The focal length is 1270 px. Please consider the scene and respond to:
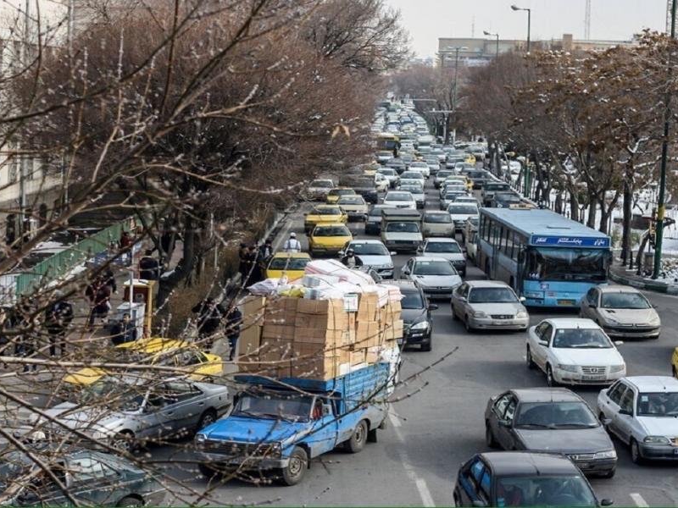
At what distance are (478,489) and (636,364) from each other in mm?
12961

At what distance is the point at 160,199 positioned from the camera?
6413mm

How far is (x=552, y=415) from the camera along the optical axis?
1835cm

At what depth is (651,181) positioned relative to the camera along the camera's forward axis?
51686mm

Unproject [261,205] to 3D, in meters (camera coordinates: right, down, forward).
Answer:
(-2.04, -1.28, 33.44)

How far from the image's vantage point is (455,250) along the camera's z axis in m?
41.3

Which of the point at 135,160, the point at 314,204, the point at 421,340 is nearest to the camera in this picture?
the point at 135,160

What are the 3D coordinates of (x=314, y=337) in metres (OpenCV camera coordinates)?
(-0.34, 1.18, 17.94)

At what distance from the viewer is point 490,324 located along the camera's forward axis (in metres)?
30.1

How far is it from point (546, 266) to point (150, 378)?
86.3 ft

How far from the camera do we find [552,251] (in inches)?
1302

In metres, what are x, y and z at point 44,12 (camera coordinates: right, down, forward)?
(-8.07, -6.63, 34.97)

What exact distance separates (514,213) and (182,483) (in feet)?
106

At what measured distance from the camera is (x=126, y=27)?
98.3 feet

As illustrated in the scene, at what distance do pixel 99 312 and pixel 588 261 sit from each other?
46.5 feet

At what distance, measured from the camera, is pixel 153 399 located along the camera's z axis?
46.7ft

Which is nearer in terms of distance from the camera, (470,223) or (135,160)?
(135,160)

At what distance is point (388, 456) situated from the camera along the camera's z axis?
19.1 metres

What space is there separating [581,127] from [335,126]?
158ft

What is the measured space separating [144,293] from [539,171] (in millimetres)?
43574

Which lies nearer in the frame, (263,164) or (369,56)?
(263,164)

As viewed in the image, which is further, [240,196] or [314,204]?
[314,204]

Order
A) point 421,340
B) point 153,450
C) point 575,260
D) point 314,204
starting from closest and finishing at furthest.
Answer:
point 153,450 < point 421,340 < point 575,260 < point 314,204
